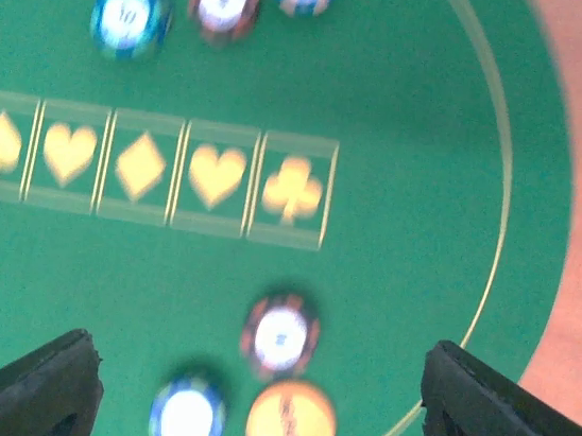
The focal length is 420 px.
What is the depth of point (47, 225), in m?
0.245
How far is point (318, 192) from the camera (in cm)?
23.8
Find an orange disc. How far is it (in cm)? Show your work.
Pixel: (291, 428)
Opposite edges: (246, 423), (335, 423)
Size in pixels = 335 - 246 = 89 px
Real size ≈ 4.8 cm
Distance = focal length * real size / size in pixels = 420 * 4.8 / 89 = 22.7 cm
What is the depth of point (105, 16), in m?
0.236
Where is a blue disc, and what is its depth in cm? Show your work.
Pixel: (187, 420)
Opposite edges: (150, 421), (224, 421)
Size in pixels = 224 - 150 = 74 px
Real size ≈ 4.0 cm
Distance = focal length * real size / size in pixels = 420 * 4.0 / 74 = 22.7 cm
